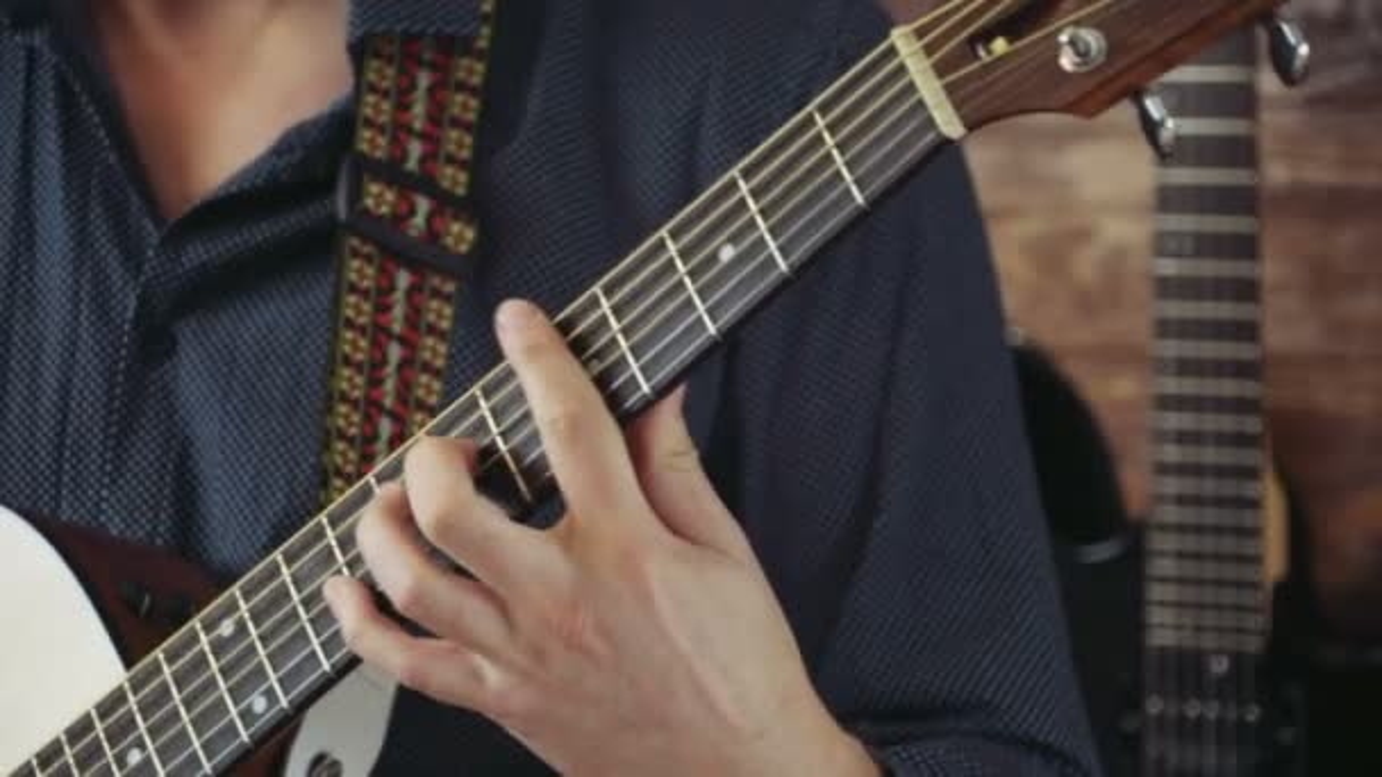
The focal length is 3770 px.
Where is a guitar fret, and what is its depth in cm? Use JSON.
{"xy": [221, 682], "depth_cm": 142.2}
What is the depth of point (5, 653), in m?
1.506
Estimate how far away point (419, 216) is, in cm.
149.2
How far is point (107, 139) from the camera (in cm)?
154.8
